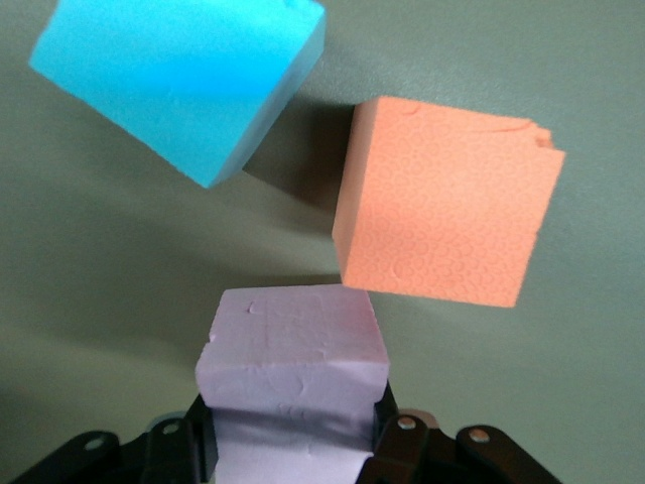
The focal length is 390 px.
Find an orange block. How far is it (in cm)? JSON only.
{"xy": [446, 189], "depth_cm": 11.8}
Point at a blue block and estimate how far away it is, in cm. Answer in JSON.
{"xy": [196, 76], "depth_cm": 11.0}
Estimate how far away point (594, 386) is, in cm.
20.9
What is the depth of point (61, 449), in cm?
10.3
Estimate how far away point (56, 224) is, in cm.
17.6
